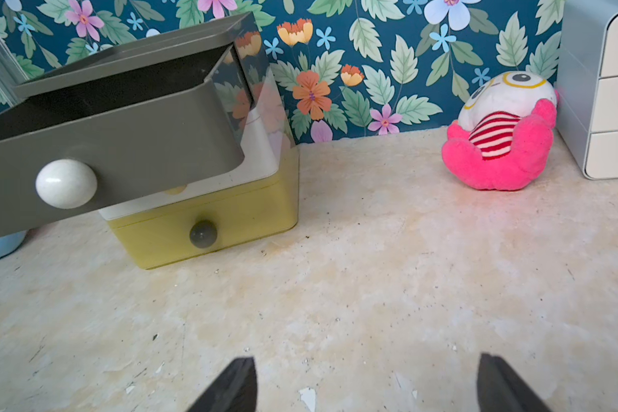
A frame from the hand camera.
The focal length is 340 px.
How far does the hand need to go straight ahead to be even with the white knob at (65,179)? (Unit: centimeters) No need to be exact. 12 centimeters
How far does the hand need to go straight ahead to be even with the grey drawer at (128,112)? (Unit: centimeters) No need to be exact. 14 centimeters
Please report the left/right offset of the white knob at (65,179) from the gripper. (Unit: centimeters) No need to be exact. 18 centimeters to the left
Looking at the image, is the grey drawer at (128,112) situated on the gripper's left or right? left
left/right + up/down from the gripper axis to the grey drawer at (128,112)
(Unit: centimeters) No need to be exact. 14 centimeters to the left, 3 centimeters up
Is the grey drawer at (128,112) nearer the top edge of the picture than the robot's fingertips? yes
